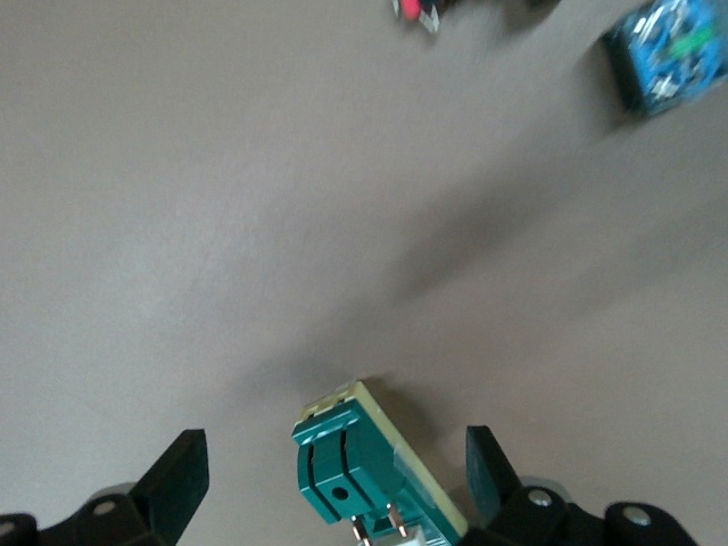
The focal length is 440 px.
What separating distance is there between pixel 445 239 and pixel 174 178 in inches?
5.60

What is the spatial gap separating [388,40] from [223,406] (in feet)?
0.74

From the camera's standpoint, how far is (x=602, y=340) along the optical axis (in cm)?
21.5

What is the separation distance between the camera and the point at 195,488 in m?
0.14

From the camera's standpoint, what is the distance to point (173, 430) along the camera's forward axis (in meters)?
0.29

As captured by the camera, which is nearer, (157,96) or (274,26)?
(274,26)

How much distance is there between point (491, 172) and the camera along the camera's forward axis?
0.20 metres

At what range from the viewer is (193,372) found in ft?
0.89

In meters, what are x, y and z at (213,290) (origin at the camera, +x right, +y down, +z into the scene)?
(-0.086, 0.009, 0.247)

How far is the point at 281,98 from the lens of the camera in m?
0.20

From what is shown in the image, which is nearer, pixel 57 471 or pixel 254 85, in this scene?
pixel 254 85

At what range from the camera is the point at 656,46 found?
14.6cm

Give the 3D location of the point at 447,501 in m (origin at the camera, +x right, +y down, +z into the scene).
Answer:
(0.048, 0.135, 0.260)

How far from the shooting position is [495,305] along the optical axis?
0.22 meters

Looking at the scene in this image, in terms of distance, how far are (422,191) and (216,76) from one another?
11.1 centimetres

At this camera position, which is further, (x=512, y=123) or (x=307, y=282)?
(x=307, y=282)

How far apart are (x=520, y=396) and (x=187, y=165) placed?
212 millimetres

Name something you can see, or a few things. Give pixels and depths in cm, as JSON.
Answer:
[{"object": "switch", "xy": [353, 468], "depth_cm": 21.3}]
